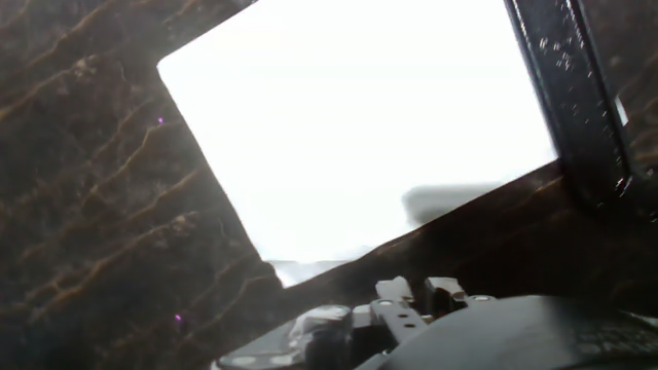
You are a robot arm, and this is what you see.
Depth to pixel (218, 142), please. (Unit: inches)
Roughly 14.6in
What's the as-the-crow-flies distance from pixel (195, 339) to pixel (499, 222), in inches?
Roughly 10.6in
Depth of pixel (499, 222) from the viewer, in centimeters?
Roughly 36.3cm
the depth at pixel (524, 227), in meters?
Roughly 0.362m
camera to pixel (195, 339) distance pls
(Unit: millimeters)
Roughly 397mm
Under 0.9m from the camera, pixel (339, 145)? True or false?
True
